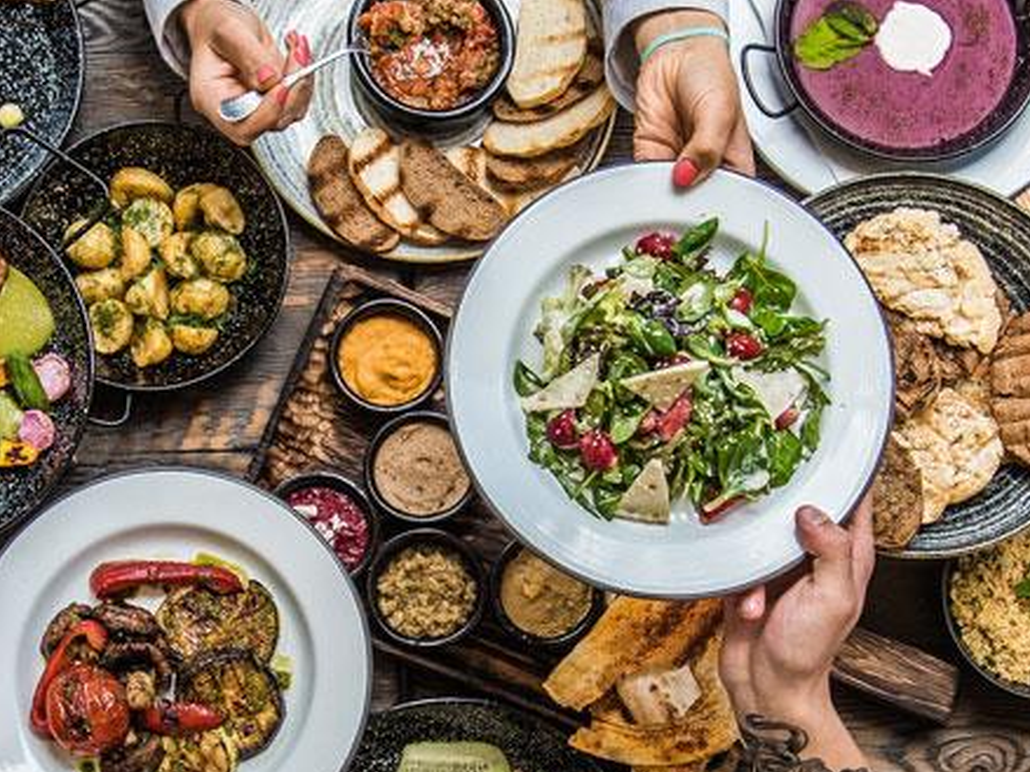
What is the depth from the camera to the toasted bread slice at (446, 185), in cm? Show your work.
Edges: (401, 149), (498, 232)
Physical size parallel to the image plane ≈ 20.4 cm
Size in pixels = √((498 - 401)² + (232 - 149)²) = 128 px
Focal length ≈ 1510 px
Depth = focal length × physical size / size in pixels = 1510 × 20.4 / 128 = 240.7 cm
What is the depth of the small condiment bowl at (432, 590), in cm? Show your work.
Edges: (365, 592), (484, 592)
Physical size parallel to the image plane ≈ 18.6 cm
Size in pixels = 484 - 365 = 119 px
Depth = focal length × physical size / size in pixels = 1510 × 18.6 / 119 = 236.0 cm
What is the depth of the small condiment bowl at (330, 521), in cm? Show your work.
Edges: (289, 478), (367, 564)
Physical size parallel to the image plane ≈ 18.2 cm
Size in pixels = √((367 - 289)² + (564 - 478)²) = 116 px
Depth = focal length × physical size / size in pixels = 1510 × 18.2 / 116 = 236.9 cm
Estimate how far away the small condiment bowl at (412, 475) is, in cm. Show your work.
Edges: (419, 412), (419, 525)
Physical size parallel to the image plane ≈ 17.7 cm
Size in pixels = 525 - 412 = 113 px
Depth = focal length × physical size / size in pixels = 1510 × 17.7 / 113 = 236.5 cm
